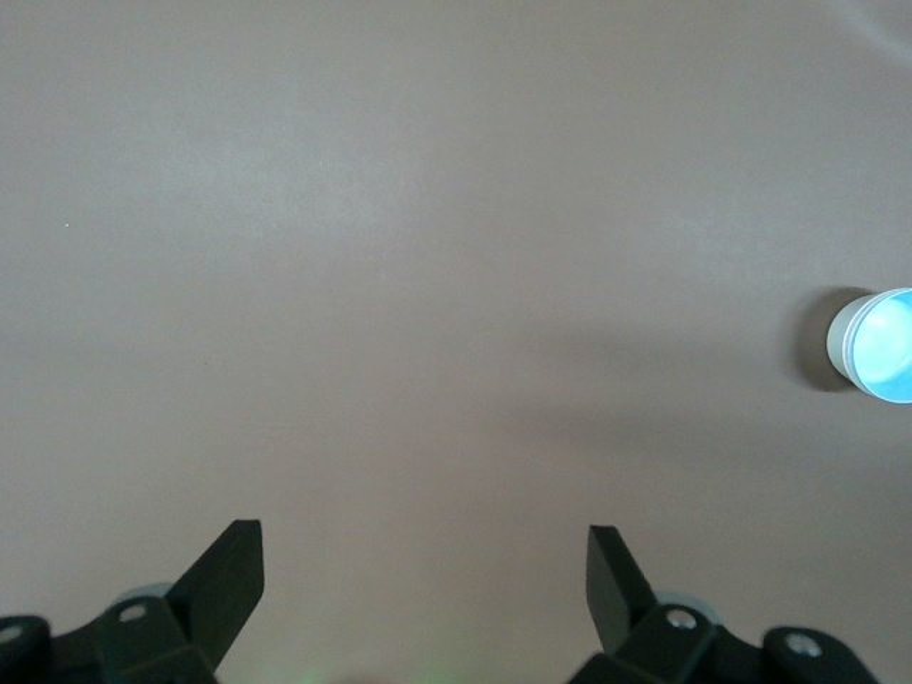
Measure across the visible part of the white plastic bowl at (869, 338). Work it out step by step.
Actual size ≈ 10.4 cm
Edges: (869, 295), (869, 394)
Apparent size = 394 − 295 = 99 px
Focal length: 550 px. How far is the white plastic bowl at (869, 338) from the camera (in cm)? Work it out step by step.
Distance = focal length × actual size / apparent size = 550 × 10.4 / 99 = 57.8 cm
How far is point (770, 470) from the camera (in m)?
0.644
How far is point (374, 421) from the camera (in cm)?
63.1
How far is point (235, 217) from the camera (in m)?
0.594
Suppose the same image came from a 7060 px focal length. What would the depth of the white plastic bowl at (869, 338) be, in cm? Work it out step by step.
Distance = focal length × actual size / apparent size = 7060 × 10.4 / 99 = 741.7 cm
